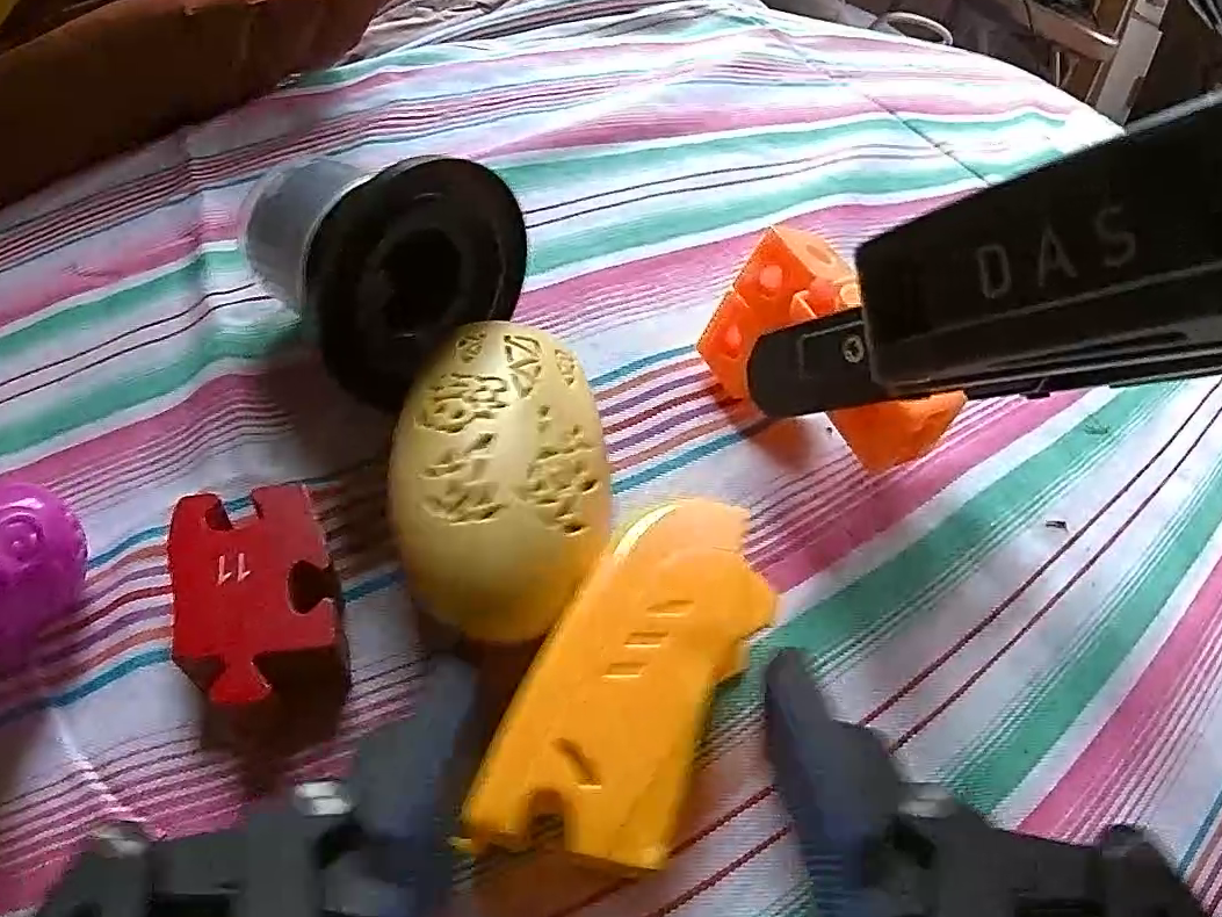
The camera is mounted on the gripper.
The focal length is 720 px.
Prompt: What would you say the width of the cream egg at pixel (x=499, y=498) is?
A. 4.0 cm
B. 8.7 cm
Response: A.

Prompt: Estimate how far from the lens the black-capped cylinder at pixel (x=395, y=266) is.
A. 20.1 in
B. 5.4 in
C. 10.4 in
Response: B.

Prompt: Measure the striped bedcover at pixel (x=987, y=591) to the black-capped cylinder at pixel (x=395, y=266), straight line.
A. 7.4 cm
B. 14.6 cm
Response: B.

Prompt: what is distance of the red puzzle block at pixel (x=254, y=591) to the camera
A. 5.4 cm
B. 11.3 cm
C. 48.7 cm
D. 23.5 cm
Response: B.

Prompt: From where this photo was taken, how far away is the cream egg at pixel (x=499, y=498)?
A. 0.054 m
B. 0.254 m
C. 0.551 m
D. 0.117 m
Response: D.

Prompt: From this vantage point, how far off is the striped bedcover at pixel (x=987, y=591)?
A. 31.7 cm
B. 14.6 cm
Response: B.

